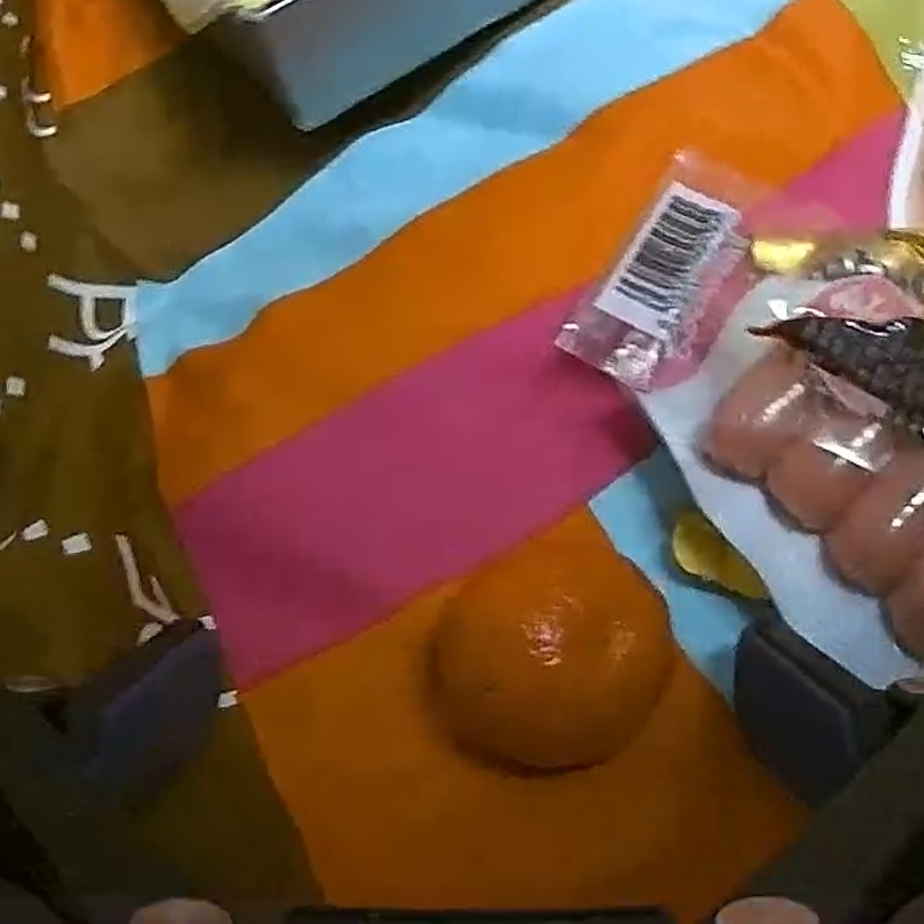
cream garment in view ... 0
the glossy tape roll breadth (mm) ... no glossy tape roll visible
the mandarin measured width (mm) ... 40
